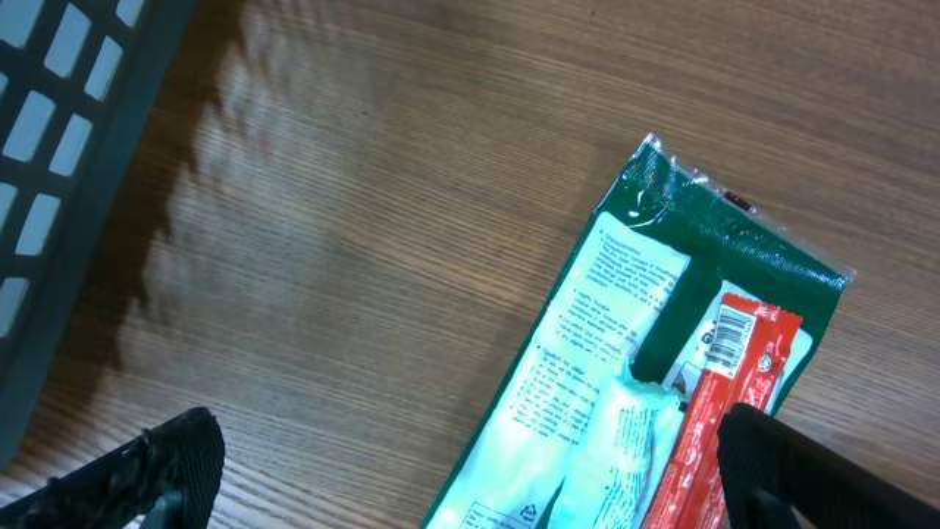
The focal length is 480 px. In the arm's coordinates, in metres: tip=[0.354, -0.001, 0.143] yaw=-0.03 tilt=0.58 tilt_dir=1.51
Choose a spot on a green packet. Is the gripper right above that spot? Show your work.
Green packet: at (680, 244)
Going straight down, the gripper lands at: (465, 368)
Gap right in the picture ≈ 0.110 m
Gap up in the picture ≈ 0.064 m
Picture right, in the arm's axes = (cos(yaw), sin(yaw)) = (cos(-0.03), sin(-0.03)) = (1.000, -0.030)
Picture up, in the arm's axes = (-sin(yaw), cos(yaw)) = (0.030, 1.000)
Move = gap right * picture right + gap up * picture up = 0.110 * (1.000, -0.030) + 0.064 * (0.030, 1.000) = (0.112, 0.061) m
Goal = tip + move = (0.354, -0.001) + (0.112, 0.061) = (0.466, 0.060) m
Length of the move = sqrt(0.112^2 + 0.061^2) = 0.128 m
Lined up (within 0.02 m)? 0.128 >= 0.02, so no
